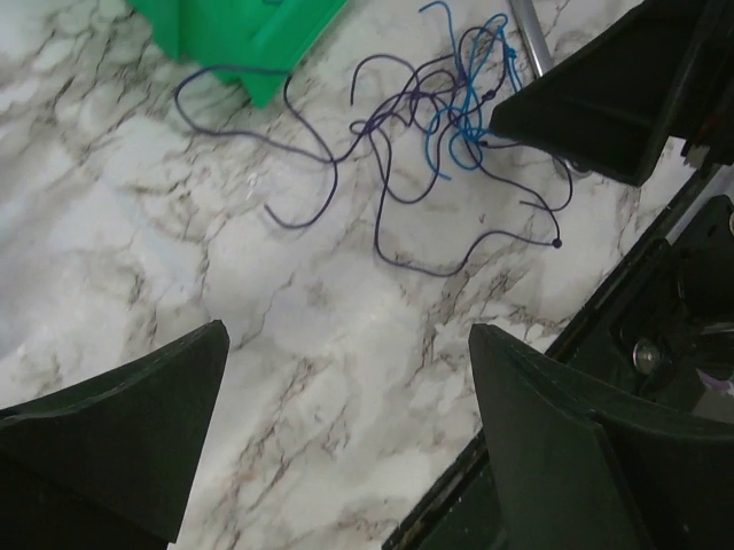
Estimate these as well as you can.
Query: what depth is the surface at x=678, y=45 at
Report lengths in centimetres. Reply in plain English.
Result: 16.3 centimetres from the camera.
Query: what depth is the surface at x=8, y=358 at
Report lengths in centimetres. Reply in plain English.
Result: 20.2 centimetres from the camera.
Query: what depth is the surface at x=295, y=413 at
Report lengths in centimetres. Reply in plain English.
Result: 25.2 centimetres from the camera.
